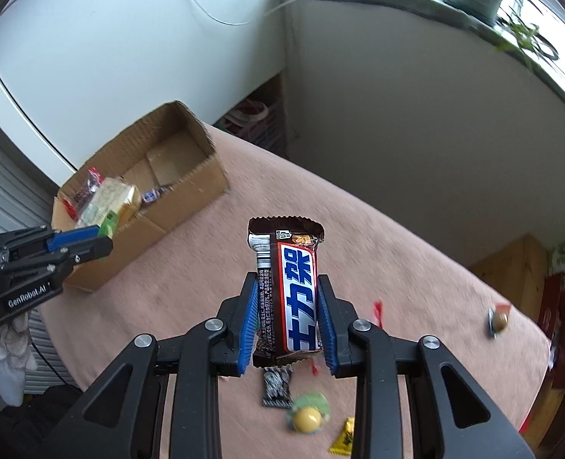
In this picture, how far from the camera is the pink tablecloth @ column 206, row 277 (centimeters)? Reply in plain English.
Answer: Seen from the camera, the pink tablecloth @ column 206, row 277 lies at a depth of 22.3 centimeters.
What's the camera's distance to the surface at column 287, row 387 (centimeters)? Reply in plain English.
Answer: The z-distance from the camera to the surface at column 287, row 387 is 17.7 centimeters.
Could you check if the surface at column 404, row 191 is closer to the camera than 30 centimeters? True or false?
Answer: False
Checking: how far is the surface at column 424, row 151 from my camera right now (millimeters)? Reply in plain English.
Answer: Relative to the camera, the surface at column 424, row 151 sits at a depth of 514 millimeters.
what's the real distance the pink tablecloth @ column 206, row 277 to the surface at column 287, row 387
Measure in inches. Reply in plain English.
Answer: A string stretched from the pink tablecloth @ column 206, row 277 to the surface at column 287, row 387 would measure 5.1 inches.
